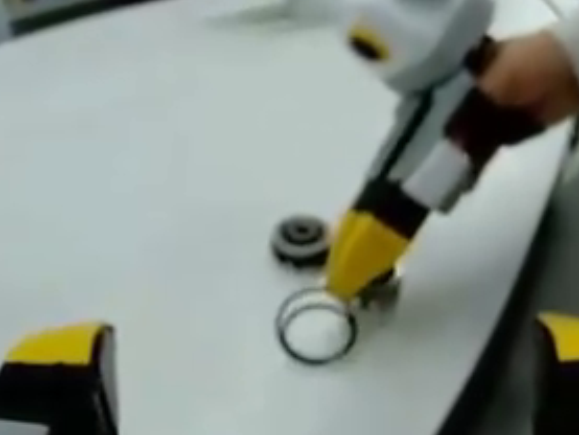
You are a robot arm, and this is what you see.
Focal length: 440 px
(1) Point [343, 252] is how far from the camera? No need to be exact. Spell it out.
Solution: Nine inches.
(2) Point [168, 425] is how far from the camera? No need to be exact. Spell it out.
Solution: Eight inches.
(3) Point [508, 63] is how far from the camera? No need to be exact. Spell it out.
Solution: Eight inches.
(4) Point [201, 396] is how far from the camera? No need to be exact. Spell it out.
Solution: Nine inches.
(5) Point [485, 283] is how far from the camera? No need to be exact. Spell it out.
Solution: Eleven inches.
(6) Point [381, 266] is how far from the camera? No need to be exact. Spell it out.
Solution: Nine inches.
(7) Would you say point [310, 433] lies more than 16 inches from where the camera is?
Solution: No.
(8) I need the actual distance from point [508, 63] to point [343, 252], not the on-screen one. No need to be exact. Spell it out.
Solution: Five inches.
